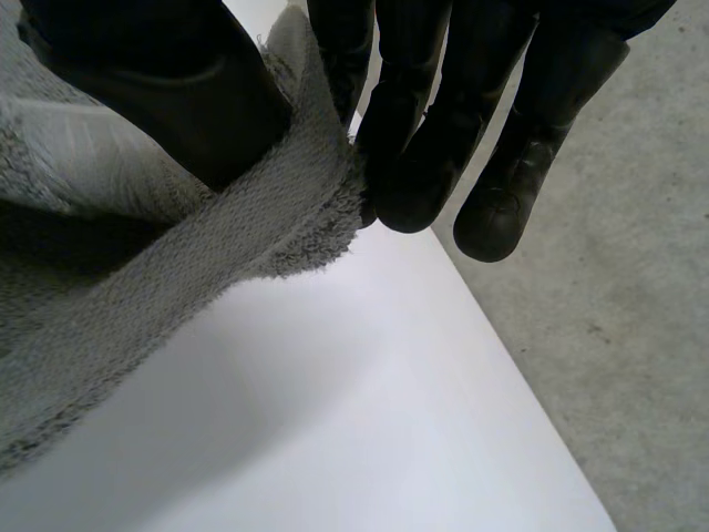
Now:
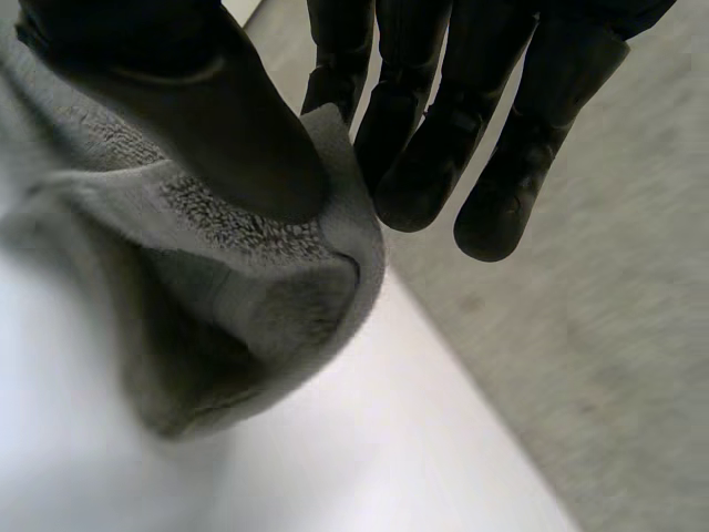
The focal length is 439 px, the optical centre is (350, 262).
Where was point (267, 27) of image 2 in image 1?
out of view
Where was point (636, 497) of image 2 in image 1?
[632, 418]
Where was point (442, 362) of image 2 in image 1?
[441, 272]
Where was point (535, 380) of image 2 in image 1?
[542, 296]
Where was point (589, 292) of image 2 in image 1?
[619, 201]
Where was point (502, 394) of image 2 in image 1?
[504, 308]
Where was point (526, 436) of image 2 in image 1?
[525, 352]
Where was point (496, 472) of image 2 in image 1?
[489, 390]
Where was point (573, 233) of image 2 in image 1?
[610, 129]
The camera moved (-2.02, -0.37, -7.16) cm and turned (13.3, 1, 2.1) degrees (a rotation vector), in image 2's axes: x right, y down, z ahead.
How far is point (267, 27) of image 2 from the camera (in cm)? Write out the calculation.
In image 1: out of view, so can't triangulate
Depth by eye ~ 94.1 cm
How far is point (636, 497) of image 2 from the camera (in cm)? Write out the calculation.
In image 1: (632, 418)
Lens distortion: small
With the camera's turn undone = (632, 418) rotated by (-13.3, -1, -2.1) degrees = (662, 531)
Shift in y = 531 - 497 = 34 px
Pixels from centre = 531 - 262 = 269 px
Depth = (focal length * move down - pixels from centre * move ahead) / shift = (439 * (-0.37) - 269 * (-7.16)) / 34 = (-162.43 - (-1926.04)) / 34 = 1763.61 / 34 = 51.9 cm
